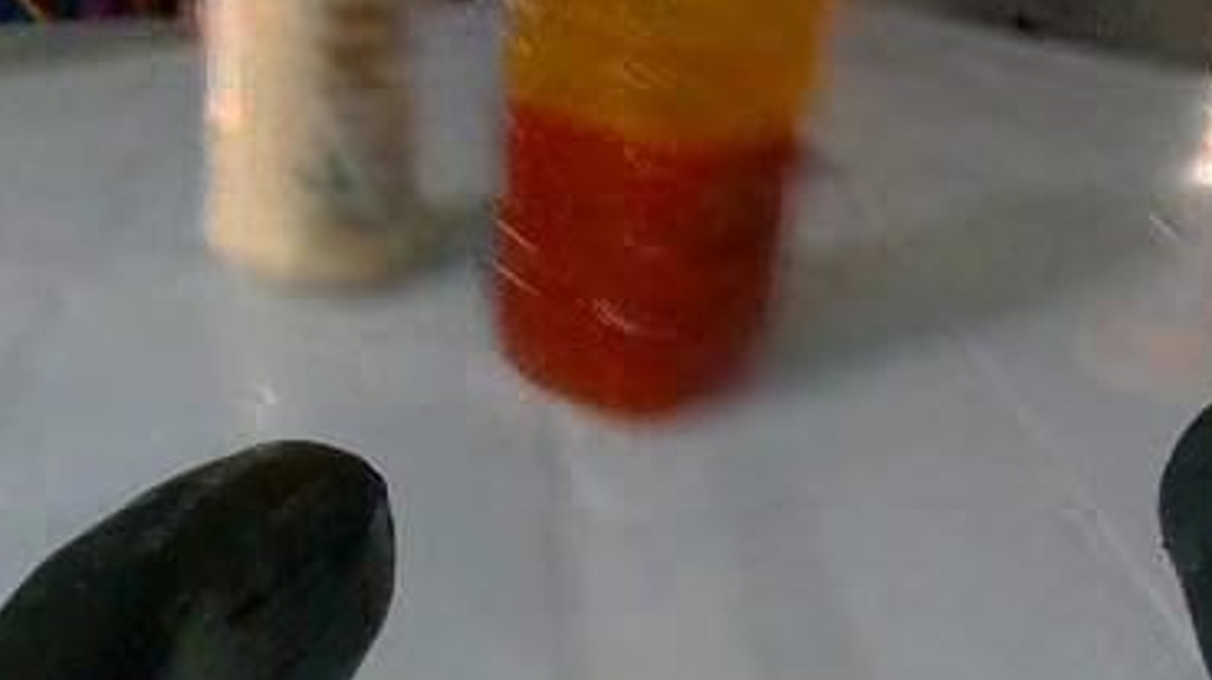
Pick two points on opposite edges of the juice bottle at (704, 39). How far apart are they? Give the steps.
Real span ≈ 5.6 cm
Edge pixels: (507, 31), (819, 45)
Span in pixels = √((819 − 507)² + (45 − 31)²) = 312 px
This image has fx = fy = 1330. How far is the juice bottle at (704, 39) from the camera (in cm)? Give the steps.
Depth = focal length × real span ÷ span in pixels = 1330 × 5.6 ÷ 312 = 23.9 cm
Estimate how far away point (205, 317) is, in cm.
33.3
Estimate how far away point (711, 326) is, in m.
0.25
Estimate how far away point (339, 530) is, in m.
0.09
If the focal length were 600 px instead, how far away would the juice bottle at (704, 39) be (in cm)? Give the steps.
Depth = focal length × real span ÷ span in pixels = 600 × 5.6 ÷ 312 = 10.8 cm
